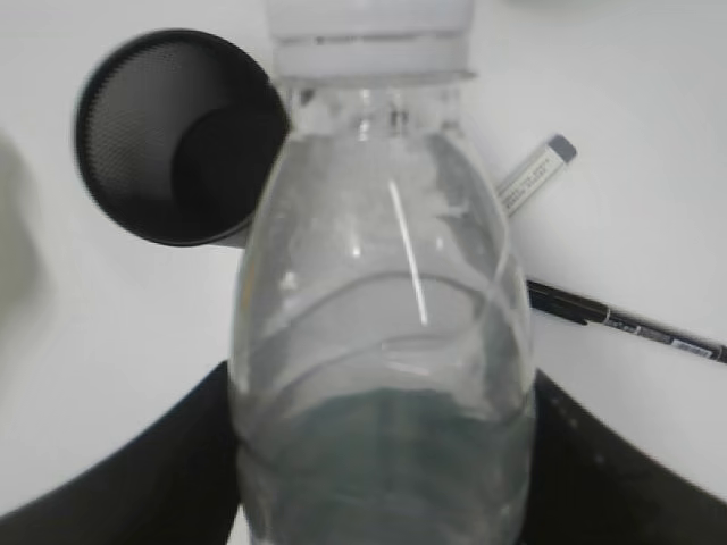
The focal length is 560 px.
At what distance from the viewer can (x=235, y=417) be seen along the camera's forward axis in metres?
0.105

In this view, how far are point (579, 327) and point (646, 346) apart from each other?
0.038m

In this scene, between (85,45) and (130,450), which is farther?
(85,45)

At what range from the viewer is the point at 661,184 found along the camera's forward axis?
0.310 meters

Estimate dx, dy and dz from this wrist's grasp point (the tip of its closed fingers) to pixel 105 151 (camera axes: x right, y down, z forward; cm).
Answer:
(-10.1, -7.0, 9.4)

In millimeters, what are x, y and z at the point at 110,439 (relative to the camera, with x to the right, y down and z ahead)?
(-141, 105, 314)

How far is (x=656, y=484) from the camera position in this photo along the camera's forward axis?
7.4 centimetres

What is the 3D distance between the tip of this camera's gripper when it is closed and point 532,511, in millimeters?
37

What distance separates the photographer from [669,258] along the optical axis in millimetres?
310

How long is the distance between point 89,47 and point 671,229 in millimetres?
338

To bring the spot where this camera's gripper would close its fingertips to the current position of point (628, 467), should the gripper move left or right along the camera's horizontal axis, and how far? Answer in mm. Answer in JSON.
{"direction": "right", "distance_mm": 35}

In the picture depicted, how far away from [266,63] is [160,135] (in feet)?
0.332

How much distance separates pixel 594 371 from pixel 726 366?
0.072 m

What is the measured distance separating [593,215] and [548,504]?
0.246 m

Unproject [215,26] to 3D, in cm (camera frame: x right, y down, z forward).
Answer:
(-8.3, -12.5, 31.3)

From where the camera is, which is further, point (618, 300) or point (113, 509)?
point (618, 300)

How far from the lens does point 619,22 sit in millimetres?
311

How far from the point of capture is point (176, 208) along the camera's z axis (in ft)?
0.797

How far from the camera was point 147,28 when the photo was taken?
1.029ft

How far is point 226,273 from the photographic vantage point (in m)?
0.313

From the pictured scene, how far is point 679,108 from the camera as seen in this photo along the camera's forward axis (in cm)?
31.0

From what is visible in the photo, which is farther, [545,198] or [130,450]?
[545,198]

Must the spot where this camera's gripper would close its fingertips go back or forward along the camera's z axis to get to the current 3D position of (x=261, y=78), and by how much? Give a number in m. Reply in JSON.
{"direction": "forward", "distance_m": 0.097}

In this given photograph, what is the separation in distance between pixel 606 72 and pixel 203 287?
25.3 centimetres

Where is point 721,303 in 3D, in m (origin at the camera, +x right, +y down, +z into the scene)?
(0.196, 0.029, 0.309)
